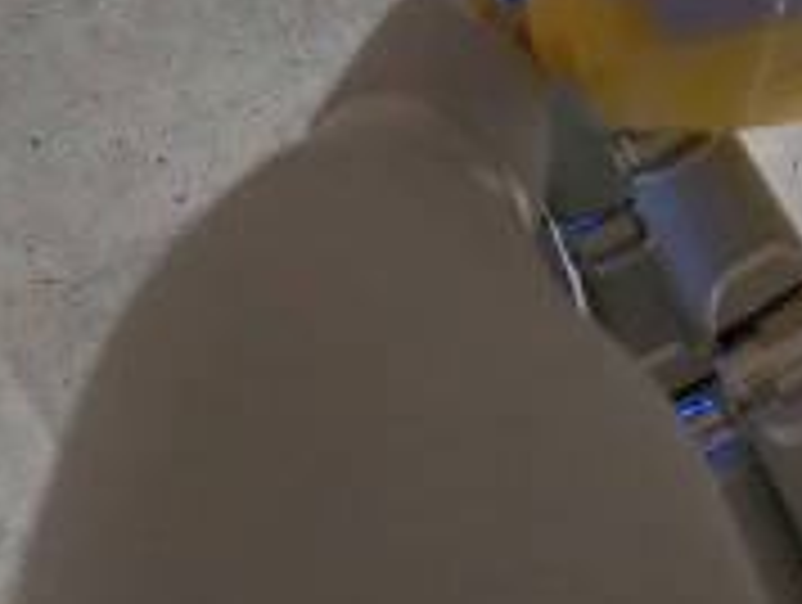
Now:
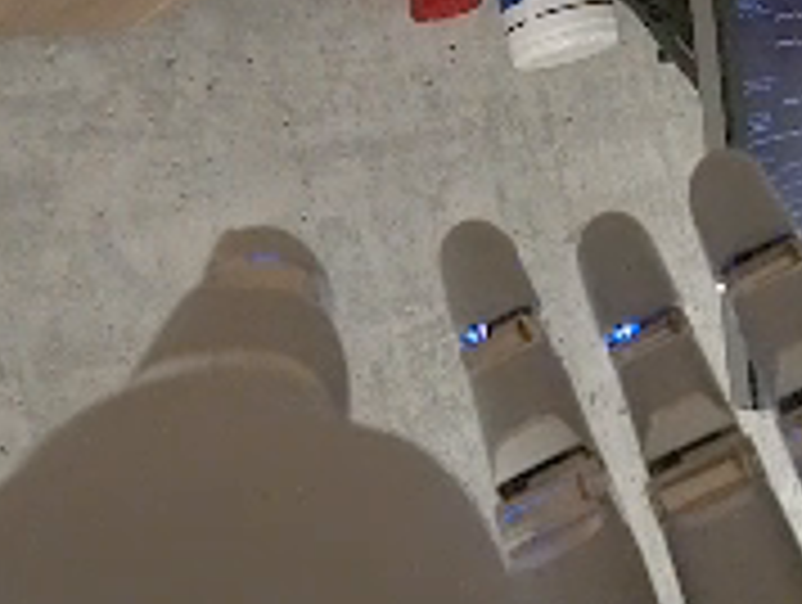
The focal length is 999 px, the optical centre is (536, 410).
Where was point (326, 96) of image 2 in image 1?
out of view
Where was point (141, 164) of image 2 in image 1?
out of view
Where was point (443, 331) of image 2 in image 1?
out of view
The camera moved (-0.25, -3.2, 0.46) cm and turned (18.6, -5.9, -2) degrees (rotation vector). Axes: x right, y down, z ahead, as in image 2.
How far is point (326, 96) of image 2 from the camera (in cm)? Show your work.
In image 1: out of view, so can't triangulate
Depth by eye ≈ 100.0 cm
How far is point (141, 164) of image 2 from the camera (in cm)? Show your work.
In image 1: out of view, so can't triangulate
Depth by eye ≈ 87.2 cm
